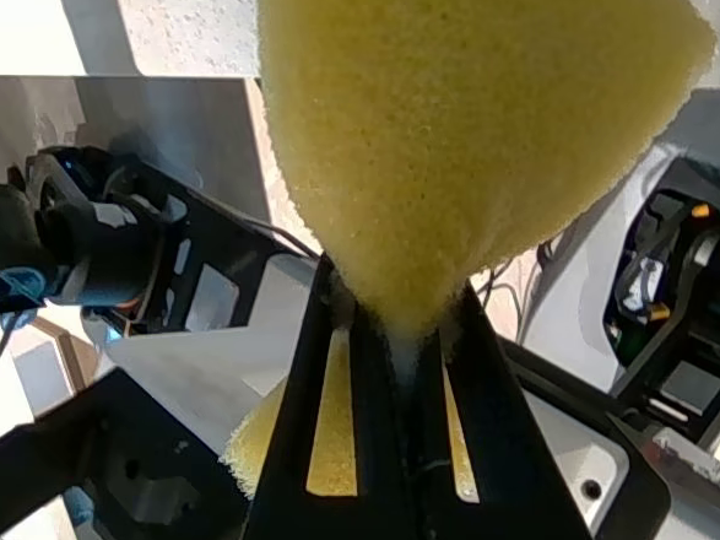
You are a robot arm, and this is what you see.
Distance, the surface at (629,269) to the surface at (665,377) (mm)? Number only. 168
Distance, the surface at (168,123) to the surface at (15,242) (mm)? Number only. 1711
Distance, the surface at (634,506) to the surface at (6,281) (mm)? Number only. 430
Is the surface at (168,123) farther from the camera than the surface at (665,377), or is it the other way around? surface at (168,123)
